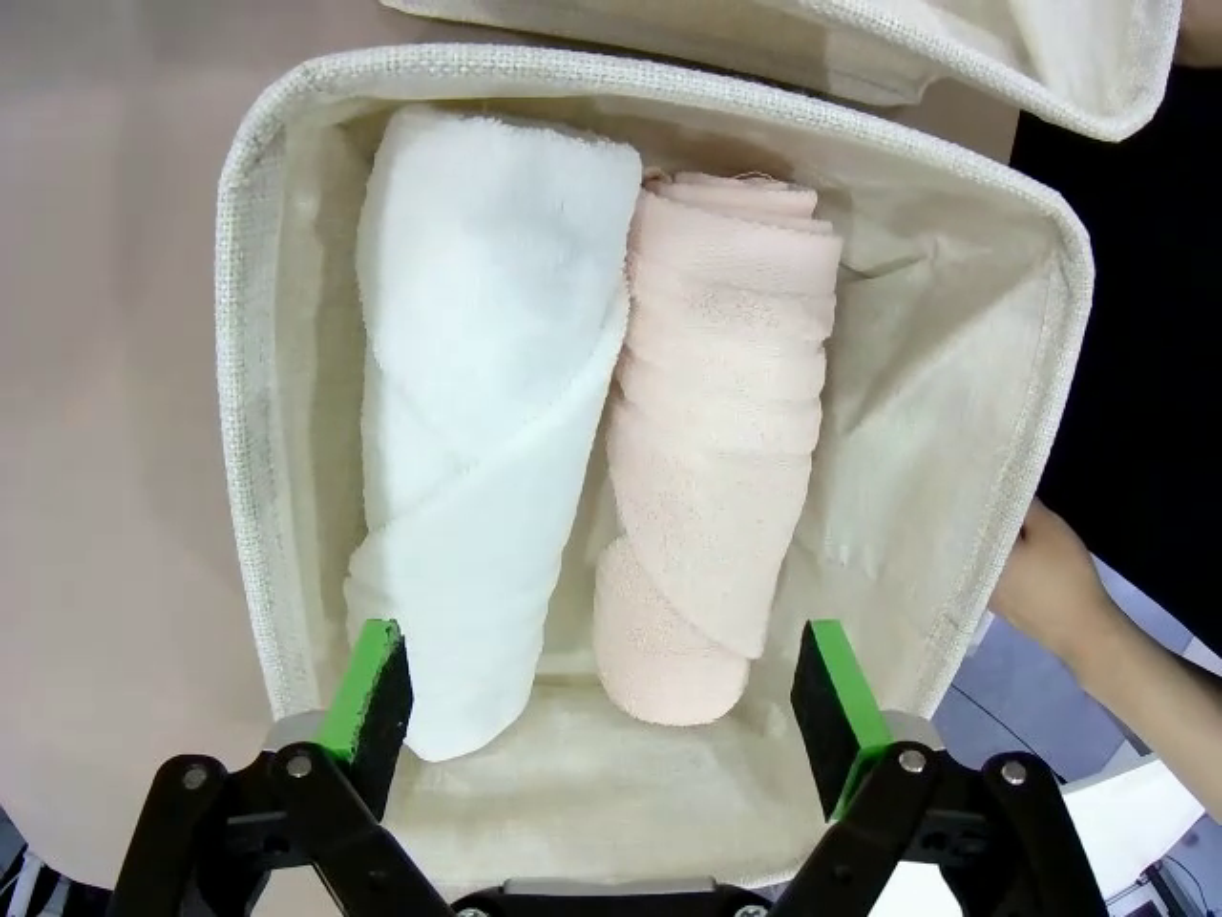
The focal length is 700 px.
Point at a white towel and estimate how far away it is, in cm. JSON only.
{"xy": [493, 224], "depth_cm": 15.9}
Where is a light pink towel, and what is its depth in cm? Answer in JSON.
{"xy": [715, 415], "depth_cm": 20.7}
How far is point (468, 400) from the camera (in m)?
0.183
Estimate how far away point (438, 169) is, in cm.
14.9
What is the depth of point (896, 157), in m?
0.147
